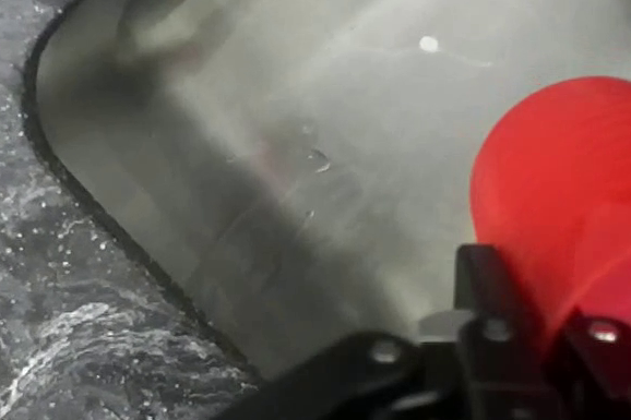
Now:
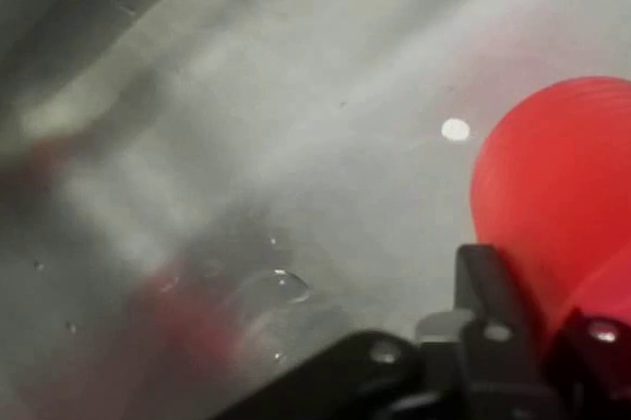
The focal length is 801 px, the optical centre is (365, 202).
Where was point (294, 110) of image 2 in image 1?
[319, 33]
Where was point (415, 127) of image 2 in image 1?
[401, 42]
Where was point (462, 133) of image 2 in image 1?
[432, 46]
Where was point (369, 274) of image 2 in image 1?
[371, 149]
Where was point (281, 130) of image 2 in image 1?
[310, 47]
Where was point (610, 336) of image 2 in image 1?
on the gripper
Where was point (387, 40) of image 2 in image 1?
out of view
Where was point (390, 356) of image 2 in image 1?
on the gripper
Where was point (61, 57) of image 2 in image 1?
out of view
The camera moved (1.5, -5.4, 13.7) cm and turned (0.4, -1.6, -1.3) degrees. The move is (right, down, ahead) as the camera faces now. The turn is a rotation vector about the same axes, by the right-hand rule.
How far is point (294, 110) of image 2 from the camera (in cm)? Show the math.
Match in image 1: (319, 33)
Lens distortion: small
Corrected for the turn = (319, 33) rotated by (-0.4, 1.6, 1.3) degrees = (345, 38)
Parallax in y = 38 - 110 = -72 px
Pixels from centre = 38 - 202 = -164 px
Depth = (focal length * move down - pixels from centre * move ahead) / parallax = (801 * (-5.4) - (-164) * 13.7) / (-72) = (-4325.4 - (-2246.8)) / (-72) = -2078.6 / (-72) = 28.9 cm
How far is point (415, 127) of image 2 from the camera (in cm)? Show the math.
Match in image 1: (401, 42)
Lens distortion: small
Corrected for the turn = (401, 42) rotated by (-0.4, 1.6, 1.3) degrees = (427, 49)
Parallax in y = 49 - 127 = -78 px
Pixels from centre = 49 - 202 = -153 px
Depth = (focal length * move down - pixels from centre * move ahead) / parallax = (801 * (-5.4) - (-153) * 13.7) / (-78) = (-4325.4 - (-2096.1)) / (-78) = -2229.3 / (-78) = 28.6 cm
